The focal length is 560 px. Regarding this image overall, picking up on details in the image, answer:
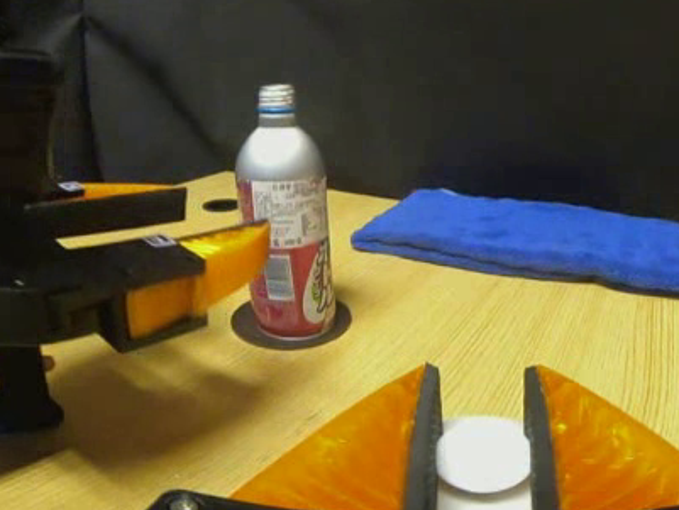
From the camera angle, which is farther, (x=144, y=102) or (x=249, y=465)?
(x=144, y=102)

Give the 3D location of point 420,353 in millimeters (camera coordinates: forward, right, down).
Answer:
(397, 57, 84)

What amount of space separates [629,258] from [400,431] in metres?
0.41

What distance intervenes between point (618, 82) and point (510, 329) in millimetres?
309

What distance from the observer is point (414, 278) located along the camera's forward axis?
0.51m

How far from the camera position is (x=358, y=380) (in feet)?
1.23

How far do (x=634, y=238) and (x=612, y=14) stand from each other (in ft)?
0.86

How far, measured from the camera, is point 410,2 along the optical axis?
0.56m

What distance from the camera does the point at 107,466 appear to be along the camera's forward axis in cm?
28.9

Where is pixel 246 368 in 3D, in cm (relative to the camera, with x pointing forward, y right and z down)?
(39.4, -7.2, 9.7)

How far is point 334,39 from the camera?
2.116 ft

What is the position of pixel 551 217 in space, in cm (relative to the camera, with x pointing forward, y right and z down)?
(54.0, 22.3, -4.0)

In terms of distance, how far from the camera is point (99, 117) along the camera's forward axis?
1033 mm

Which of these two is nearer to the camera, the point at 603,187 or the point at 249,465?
the point at 249,465

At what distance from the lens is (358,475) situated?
0.11 metres

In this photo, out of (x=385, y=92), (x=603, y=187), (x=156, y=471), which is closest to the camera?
(x=156, y=471)

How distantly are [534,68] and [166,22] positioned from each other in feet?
2.13

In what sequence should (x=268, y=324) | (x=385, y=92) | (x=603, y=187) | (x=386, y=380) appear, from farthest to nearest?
(x=385, y=92) → (x=603, y=187) → (x=268, y=324) → (x=386, y=380)

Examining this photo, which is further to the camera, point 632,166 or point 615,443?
point 632,166

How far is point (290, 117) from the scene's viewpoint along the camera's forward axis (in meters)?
0.36

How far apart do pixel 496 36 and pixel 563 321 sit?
0.35m

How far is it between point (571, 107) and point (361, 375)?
15.01 inches

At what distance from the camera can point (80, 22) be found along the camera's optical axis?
3.016ft
